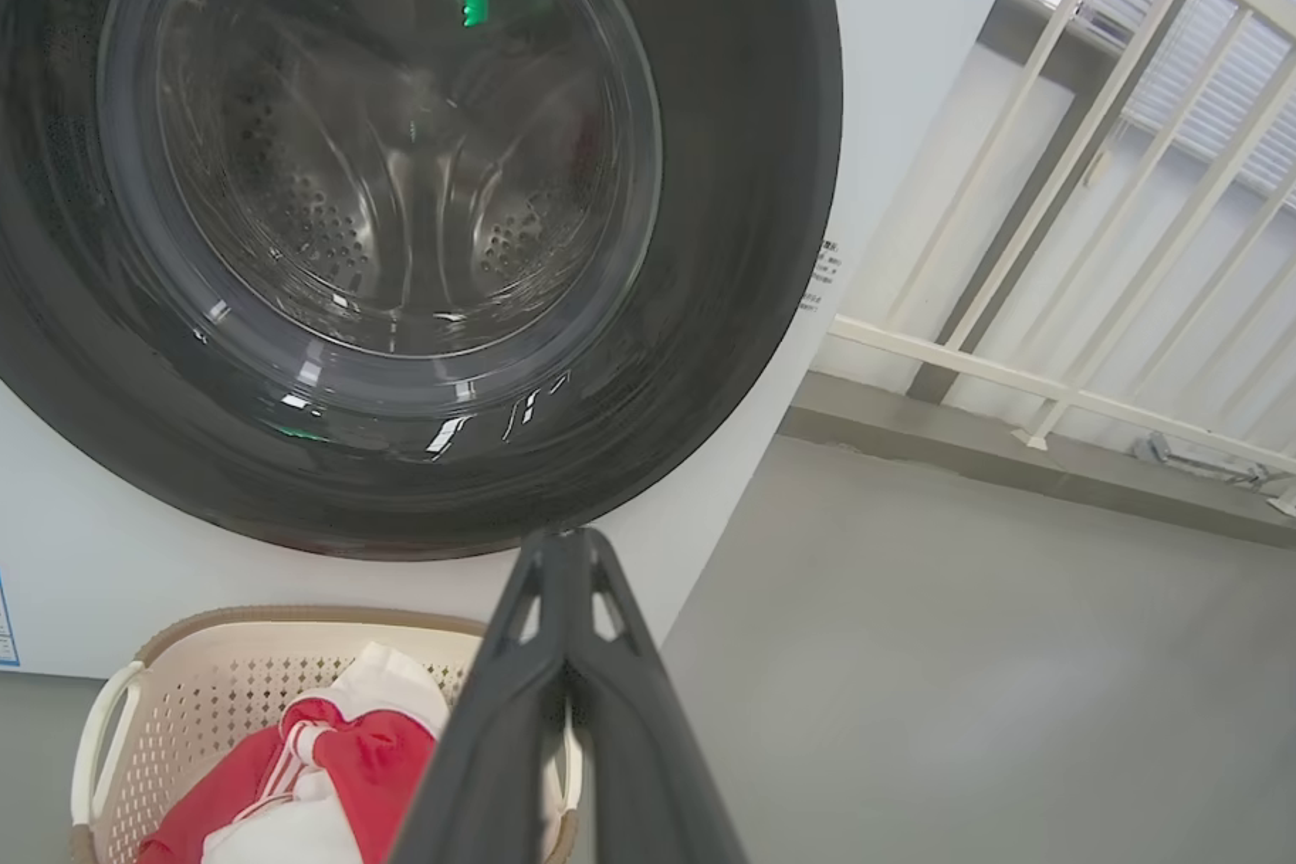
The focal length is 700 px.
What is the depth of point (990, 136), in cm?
139.0
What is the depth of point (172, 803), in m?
0.497
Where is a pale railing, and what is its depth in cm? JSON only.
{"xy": [1183, 227], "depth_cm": 157.6}
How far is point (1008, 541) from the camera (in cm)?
144.5
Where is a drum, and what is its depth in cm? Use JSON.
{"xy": [389, 205], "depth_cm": 42.7}
